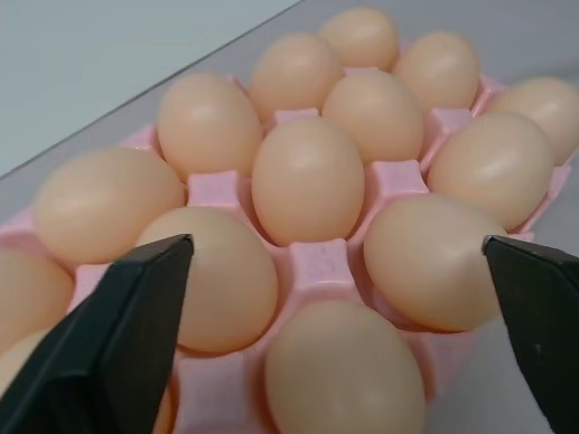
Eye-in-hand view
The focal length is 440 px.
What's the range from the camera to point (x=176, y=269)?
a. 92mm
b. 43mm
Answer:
a
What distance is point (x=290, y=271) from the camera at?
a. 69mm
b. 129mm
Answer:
b
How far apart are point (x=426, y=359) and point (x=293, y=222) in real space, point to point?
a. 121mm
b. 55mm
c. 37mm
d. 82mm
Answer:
b
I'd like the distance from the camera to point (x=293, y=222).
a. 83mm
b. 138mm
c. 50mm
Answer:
b
